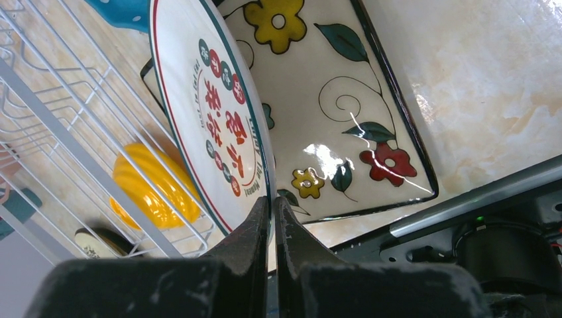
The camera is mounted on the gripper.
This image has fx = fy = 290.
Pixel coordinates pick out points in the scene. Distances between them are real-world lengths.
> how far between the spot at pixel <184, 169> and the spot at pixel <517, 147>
About 32 centimeters.
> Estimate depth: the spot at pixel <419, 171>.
About 22 centimeters.
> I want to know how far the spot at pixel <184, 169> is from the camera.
About 34 centimeters.
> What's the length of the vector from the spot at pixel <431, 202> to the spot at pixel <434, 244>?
About 4 centimeters.
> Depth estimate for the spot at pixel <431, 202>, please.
About 25 centimeters.
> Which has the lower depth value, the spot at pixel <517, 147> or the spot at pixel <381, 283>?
The spot at pixel <381, 283>.
